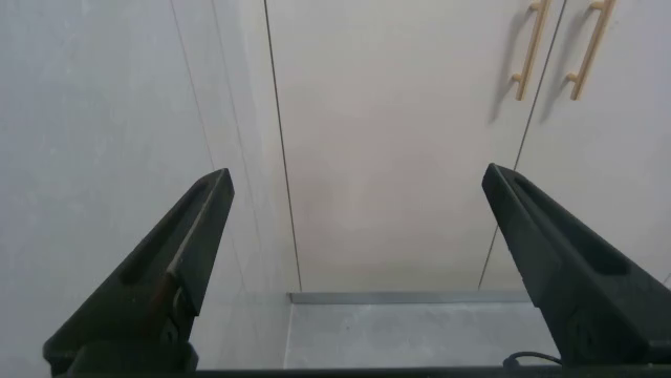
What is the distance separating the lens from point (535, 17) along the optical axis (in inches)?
20.49

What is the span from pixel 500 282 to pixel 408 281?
0.789 feet

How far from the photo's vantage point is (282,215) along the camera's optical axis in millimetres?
734

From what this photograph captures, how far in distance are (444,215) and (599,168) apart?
0.309 m

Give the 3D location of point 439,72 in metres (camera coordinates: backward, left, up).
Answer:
(-0.571, -0.175, 0.202)

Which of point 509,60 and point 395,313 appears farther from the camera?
point 395,313

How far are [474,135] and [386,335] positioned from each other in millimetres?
497

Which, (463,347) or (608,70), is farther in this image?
(463,347)

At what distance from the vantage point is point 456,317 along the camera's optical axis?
2.786 ft

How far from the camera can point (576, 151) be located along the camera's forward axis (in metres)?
0.647

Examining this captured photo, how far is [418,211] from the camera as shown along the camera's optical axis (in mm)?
736

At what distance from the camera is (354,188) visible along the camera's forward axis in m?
0.698

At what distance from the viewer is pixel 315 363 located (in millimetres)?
769

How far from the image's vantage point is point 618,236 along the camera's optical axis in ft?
2.504

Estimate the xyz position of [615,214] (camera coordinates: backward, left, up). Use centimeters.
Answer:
(-72.9, -60.5, -4.5)

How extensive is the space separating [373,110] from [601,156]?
1.481ft

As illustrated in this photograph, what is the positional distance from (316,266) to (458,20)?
0.585 meters

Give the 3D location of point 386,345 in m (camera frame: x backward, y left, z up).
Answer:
(-0.796, -0.120, -0.354)

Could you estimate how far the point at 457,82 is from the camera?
579mm

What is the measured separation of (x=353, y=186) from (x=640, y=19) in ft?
1.715

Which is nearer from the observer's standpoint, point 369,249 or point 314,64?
point 314,64
